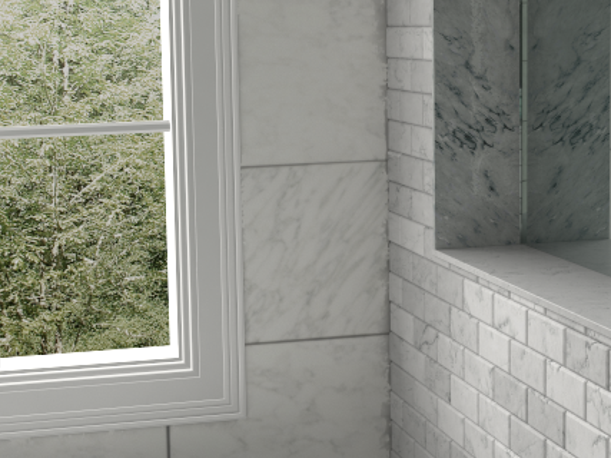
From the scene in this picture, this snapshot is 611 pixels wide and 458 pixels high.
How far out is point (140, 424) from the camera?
272cm

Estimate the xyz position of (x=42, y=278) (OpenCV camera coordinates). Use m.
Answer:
(-1.62, 0.31, 7.72)

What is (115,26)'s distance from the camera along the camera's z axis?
7600mm

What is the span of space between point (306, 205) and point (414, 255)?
258 millimetres

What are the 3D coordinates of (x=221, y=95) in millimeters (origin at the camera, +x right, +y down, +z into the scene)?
(-178, -282, 2659)

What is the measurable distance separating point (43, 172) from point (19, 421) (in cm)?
512

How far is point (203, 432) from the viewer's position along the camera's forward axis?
2.77 meters

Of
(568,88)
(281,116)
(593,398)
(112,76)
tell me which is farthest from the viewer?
(112,76)

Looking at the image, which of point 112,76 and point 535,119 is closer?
point 535,119

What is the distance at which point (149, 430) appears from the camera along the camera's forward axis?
273 cm

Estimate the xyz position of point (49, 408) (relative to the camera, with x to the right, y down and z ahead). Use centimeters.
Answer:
(-54, 38, 266)

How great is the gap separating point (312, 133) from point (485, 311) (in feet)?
2.00

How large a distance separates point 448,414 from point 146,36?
5.49 metres

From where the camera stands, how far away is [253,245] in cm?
273

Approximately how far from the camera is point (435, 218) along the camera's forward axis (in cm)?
253

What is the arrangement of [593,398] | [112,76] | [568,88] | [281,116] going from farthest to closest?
[112,76]
[281,116]
[568,88]
[593,398]

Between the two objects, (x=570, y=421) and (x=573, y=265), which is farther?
(x=573, y=265)

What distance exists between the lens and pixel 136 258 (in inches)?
310

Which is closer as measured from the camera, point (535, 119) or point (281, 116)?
point (535, 119)

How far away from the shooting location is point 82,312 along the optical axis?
7818 millimetres

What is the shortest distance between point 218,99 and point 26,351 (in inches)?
214

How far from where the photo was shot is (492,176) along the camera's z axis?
8.38 feet

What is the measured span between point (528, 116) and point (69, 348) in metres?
5.71
